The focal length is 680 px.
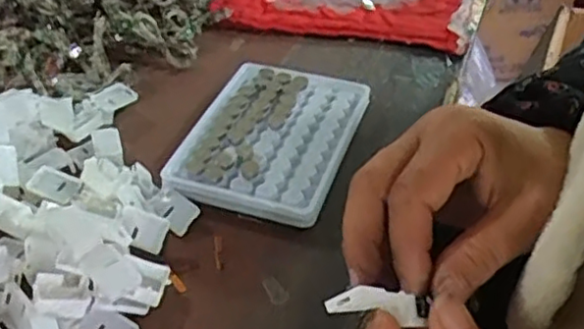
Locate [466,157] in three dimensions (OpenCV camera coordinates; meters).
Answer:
(0.074, -0.003, 0.290)

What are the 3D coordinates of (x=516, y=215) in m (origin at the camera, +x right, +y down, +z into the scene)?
(0.094, 0.021, 0.289)

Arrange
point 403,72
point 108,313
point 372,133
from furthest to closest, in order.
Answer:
point 403,72 > point 372,133 > point 108,313

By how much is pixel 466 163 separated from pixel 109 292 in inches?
7.07

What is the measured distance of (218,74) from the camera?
20.55 inches

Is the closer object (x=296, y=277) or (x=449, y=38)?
(x=296, y=277)

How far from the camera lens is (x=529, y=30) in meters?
1.566

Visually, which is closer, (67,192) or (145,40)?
(67,192)

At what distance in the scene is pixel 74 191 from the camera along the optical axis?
0.393 meters

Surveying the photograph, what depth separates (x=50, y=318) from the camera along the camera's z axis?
314mm

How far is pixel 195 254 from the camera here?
37.4cm

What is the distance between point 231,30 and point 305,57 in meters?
0.070

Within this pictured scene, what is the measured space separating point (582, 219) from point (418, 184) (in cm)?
6.6

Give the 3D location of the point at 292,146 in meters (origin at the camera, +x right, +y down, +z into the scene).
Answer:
(0.001, -0.011, 0.420)

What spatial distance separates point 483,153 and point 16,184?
0.265 m

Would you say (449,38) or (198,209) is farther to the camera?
(449,38)

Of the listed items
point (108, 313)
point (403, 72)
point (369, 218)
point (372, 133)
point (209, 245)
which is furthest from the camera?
point (403, 72)

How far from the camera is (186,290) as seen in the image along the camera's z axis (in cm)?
35.4

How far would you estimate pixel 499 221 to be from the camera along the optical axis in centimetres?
28.9

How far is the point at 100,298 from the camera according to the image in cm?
33.4

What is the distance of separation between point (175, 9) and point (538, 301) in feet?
1.261

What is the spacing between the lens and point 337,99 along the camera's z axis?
45.6 centimetres

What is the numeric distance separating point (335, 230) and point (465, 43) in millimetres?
225
